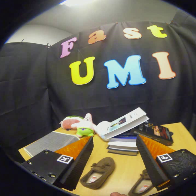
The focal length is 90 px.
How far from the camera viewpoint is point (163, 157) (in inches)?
1.90

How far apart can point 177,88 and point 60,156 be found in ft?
2.972

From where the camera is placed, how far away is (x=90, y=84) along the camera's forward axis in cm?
91.8

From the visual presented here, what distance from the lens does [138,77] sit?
0.712 meters

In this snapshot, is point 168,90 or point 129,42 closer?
point 168,90

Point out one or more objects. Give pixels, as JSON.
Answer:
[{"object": "grey mat", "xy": [50, 142]}, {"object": "wooden table", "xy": [127, 168]}]

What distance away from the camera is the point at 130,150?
0.354m

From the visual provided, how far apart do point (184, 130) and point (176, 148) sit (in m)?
0.222

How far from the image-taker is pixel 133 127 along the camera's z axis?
15.17 inches

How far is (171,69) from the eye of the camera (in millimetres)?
566

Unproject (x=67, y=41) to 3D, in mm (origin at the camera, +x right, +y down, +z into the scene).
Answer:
(-525, -968, 1043)

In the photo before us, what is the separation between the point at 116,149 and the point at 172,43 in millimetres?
1173

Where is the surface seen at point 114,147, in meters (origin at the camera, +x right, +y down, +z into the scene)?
(0.075, 0.301, 0.399)

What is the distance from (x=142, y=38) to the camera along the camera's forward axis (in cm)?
63.3

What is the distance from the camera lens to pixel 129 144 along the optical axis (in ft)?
1.213

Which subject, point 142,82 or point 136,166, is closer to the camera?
point 136,166

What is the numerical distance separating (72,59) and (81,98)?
57.8 centimetres

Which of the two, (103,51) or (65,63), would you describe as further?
(65,63)
